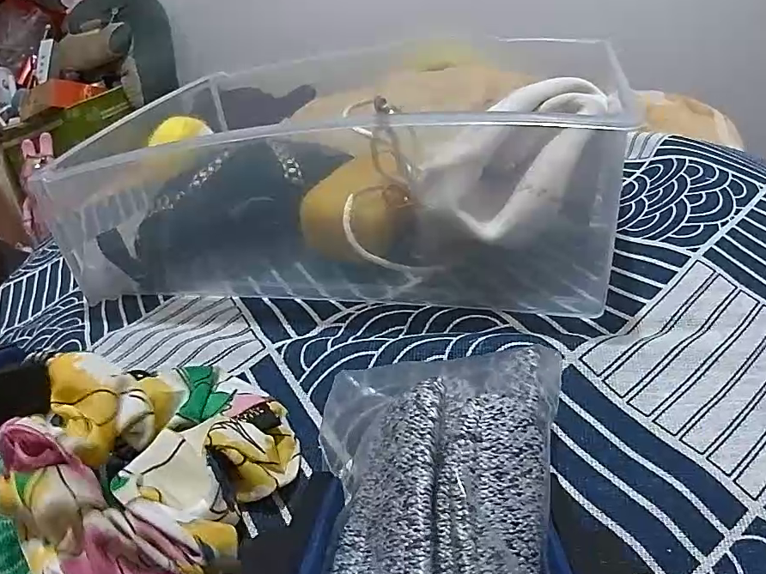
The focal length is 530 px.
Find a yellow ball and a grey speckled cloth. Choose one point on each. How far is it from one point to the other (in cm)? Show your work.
Yellow ball: at (174, 129), depth ~ 24.1 cm
Grey speckled cloth: at (436, 571), depth ~ 9.0 cm
Offset in the image plane ~ 21.1 cm
Depth offset = 24.1 - 9.0 = 15.1 cm
Total distance = sqrt(offset in the image plane**2 + depth offset**2) = sqrt(21.1**2 + 15.1**2) = 25.9 cm
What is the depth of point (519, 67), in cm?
25.9
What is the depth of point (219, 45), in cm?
142.4
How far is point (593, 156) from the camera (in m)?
0.14
